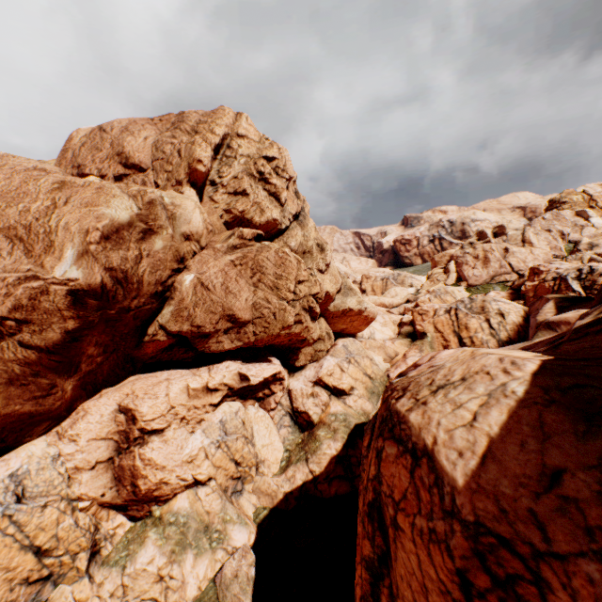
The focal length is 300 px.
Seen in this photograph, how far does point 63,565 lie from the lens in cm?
1627

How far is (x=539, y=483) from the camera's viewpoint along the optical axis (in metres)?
6.10

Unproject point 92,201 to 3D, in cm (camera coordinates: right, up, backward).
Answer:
(-1124, 535, -1623)

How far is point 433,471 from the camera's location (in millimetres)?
7973

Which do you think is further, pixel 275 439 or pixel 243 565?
pixel 275 439

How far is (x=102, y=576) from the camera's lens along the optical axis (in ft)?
56.9

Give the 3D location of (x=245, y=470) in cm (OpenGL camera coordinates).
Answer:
(-432, -1311, -2325)

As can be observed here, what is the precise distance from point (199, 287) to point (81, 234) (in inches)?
333

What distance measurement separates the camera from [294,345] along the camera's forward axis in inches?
1243

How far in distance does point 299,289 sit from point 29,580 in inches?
920

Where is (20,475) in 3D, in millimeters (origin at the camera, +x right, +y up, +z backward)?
(-14663, -9112, -15719)

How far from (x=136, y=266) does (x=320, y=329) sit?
18.8m

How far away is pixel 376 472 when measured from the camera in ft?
34.6

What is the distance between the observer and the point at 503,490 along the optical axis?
641 centimetres

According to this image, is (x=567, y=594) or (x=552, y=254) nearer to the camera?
(x=567, y=594)

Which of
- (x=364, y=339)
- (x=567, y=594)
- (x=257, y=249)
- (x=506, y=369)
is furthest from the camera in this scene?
(x=364, y=339)

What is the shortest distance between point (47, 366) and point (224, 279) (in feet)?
37.9

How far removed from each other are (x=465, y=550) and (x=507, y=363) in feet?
16.1

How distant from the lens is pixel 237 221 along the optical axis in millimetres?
28016

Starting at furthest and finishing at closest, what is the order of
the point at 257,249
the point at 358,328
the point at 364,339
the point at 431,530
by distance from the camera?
the point at 364,339, the point at 358,328, the point at 257,249, the point at 431,530

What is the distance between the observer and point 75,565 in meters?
16.7

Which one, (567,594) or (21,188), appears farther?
(21,188)

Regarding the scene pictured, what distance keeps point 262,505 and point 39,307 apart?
19.8 meters
